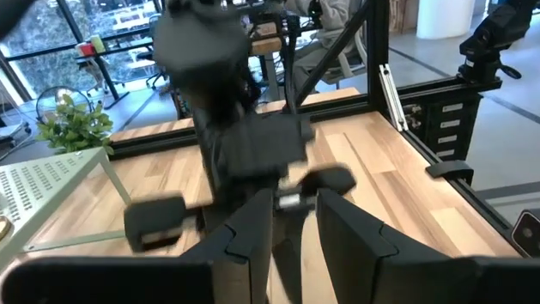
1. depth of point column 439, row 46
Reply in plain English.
Along the camera's viewing axis, point column 439, row 46 is 3967 millimetres out.
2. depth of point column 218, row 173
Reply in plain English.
Along the camera's viewing axis, point column 218, row 173 is 231 millimetres out.
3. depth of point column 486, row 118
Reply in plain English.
Along the camera's viewing axis, point column 486, row 118 is 2265 millimetres out.
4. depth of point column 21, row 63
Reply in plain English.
Along the camera's viewing axis, point column 21, row 63 is 4173 millimetres out.
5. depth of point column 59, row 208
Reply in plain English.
Along the camera's viewing axis, point column 59, row 208 is 578 millimetres out.
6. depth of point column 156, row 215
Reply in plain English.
Along the camera's viewing axis, point column 156, row 215 is 205 millimetres out.
